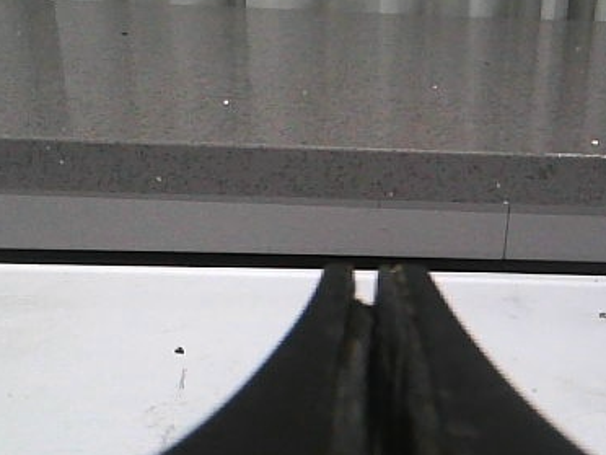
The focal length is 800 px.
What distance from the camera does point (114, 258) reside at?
62.2 cm

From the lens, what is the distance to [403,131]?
60.8 centimetres

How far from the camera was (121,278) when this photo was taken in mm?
597

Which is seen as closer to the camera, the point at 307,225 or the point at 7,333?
the point at 7,333

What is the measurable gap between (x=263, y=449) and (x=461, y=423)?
1.9cm

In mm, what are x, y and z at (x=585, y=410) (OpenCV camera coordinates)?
(157, 101, 447)

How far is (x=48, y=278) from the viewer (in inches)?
23.53

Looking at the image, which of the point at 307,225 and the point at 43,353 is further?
the point at 307,225

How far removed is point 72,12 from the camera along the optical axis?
3.543 ft

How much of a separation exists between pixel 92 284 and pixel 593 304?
353 mm

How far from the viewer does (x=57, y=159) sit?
58.8 cm

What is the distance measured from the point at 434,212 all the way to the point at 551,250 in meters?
0.096

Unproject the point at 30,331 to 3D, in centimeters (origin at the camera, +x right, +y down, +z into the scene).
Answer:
(-16.8, 6.3, 53.1)

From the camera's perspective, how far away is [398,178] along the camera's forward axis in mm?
574

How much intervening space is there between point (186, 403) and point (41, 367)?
9.4 centimetres

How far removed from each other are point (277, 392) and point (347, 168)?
49.3 cm

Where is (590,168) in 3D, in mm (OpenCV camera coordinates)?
(207, -41, 558)

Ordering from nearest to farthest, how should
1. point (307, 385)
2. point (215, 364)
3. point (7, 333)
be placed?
1. point (307, 385)
2. point (215, 364)
3. point (7, 333)

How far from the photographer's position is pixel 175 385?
476mm

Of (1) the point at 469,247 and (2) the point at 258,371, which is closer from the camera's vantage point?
(2) the point at 258,371

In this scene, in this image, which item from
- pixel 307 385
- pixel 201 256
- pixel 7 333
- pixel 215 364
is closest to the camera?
pixel 307 385

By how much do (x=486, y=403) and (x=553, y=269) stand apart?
21.62 inches

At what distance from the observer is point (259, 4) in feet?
3.826
